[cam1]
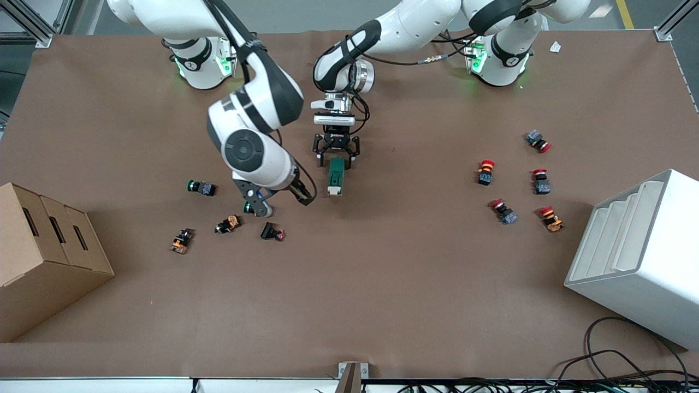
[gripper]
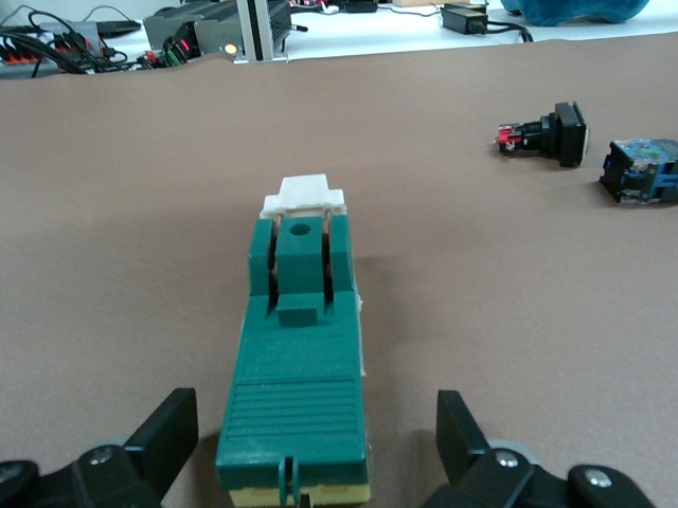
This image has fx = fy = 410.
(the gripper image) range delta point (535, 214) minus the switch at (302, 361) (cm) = 12.2
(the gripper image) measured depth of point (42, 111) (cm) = 47.7
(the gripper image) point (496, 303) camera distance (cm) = 19.9
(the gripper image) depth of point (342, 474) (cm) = 11.4
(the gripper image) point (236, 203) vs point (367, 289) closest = point (367, 289)
